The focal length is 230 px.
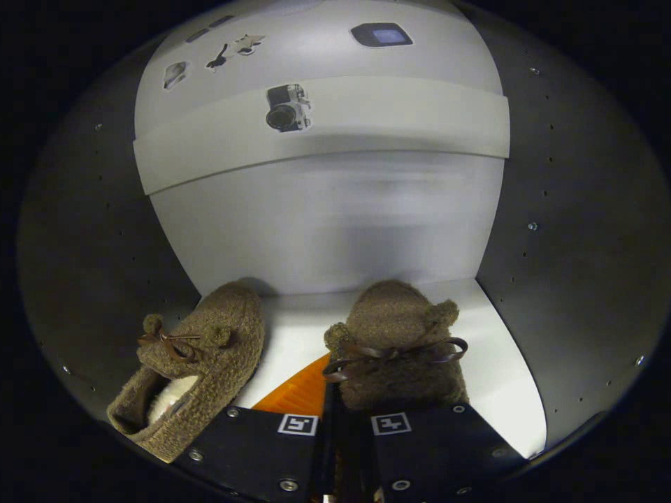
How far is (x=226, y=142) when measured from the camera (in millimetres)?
149

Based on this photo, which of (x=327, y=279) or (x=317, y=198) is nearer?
(x=317, y=198)

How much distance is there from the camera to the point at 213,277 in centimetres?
23.2

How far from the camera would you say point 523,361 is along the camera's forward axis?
0.409 ft

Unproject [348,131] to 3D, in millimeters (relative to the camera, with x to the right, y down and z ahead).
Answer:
(9, -101, 147)

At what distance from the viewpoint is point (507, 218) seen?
159mm

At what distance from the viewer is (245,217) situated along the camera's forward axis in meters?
0.19

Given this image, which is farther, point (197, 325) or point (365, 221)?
point (365, 221)

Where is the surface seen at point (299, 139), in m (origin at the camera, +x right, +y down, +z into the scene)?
(-0.028, -0.096, 0.151)

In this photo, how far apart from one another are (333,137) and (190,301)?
250 millimetres

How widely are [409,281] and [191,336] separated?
0.690 feet

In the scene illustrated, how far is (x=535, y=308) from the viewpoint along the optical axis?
0.12 metres

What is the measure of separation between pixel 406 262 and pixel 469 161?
12.4cm

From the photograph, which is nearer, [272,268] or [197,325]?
[197,325]

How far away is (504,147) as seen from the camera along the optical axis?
13.6 centimetres

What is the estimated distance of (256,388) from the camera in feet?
0.48

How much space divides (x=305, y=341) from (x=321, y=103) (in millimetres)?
224

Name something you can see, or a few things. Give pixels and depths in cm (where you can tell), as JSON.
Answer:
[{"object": "glossy satin ribbon bow", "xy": [393, 353]}, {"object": "shoe cabinet", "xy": [323, 223], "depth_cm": 19.3}]
